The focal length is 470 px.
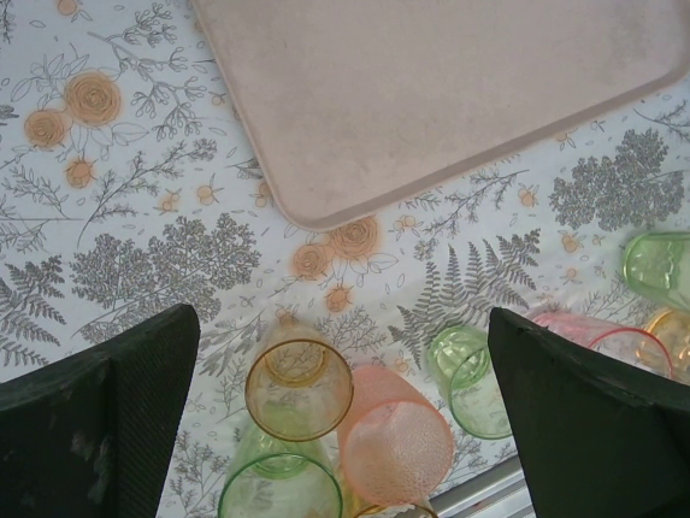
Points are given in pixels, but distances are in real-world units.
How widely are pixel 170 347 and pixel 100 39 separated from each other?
311mm

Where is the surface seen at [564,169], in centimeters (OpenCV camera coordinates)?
(18.9, -7.7, 40.8)

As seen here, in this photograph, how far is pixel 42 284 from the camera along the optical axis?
357mm

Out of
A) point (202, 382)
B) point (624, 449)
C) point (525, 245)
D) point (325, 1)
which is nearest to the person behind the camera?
point (624, 449)

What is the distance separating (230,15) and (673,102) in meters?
0.383

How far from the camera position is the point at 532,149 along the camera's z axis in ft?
1.316

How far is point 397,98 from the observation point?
37.4 centimetres

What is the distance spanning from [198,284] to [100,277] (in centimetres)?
7.4

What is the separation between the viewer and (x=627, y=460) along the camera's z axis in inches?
2.99

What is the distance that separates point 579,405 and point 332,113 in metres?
0.316

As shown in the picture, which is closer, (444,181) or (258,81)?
(258,81)

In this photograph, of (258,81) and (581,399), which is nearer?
(581,399)

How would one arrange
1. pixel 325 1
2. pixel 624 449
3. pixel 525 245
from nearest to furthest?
1. pixel 624 449
2. pixel 325 1
3. pixel 525 245

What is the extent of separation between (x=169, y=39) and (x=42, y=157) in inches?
5.07

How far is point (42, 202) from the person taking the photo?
13.71 inches

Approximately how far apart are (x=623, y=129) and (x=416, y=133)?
188 mm

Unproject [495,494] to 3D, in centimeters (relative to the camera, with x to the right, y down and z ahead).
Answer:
(14.2, 22.2, 44.5)

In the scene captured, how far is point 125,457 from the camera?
10.0 centimetres

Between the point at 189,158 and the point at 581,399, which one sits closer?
the point at 581,399

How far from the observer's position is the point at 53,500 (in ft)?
0.249

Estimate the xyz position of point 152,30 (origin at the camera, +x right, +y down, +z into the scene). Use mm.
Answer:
(-143, -169, 343)

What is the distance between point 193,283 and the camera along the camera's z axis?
37.4 centimetres

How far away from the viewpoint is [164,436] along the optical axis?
0.121 meters
